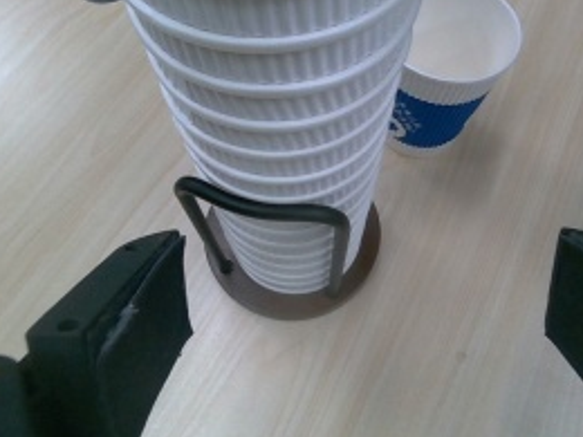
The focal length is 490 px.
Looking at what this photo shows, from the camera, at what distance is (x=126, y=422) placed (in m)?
0.072

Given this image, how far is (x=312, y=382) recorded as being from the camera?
27.2 cm

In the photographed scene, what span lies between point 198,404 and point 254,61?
0.210m

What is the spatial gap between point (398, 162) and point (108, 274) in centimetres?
27.4

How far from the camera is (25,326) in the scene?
0.945ft

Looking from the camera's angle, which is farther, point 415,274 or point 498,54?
point 415,274

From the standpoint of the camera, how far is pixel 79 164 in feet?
1.088

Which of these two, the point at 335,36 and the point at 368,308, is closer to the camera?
the point at 335,36

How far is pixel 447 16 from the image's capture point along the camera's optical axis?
0.969 feet

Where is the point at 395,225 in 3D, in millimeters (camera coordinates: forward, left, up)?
(311, -68, -4)

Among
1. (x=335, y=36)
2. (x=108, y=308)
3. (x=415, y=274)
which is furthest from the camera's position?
(x=415, y=274)

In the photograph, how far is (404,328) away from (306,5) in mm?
220

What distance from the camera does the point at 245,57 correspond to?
11.6cm

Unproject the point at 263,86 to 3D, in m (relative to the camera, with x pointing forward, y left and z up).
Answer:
(0.123, 0.007, 0.033)

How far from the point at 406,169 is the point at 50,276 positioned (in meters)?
0.236

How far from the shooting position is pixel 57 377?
6.5cm

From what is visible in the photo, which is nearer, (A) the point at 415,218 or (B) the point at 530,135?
(A) the point at 415,218

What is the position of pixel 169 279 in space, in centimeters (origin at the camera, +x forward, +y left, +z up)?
(8.8, 2.2, -1.1)

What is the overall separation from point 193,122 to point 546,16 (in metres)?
0.371

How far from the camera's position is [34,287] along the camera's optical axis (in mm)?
297

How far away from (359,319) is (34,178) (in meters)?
0.229

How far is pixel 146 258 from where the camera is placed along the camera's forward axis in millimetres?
86

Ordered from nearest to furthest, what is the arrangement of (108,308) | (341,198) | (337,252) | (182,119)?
1. (108,308)
2. (182,119)
3. (341,198)
4. (337,252)
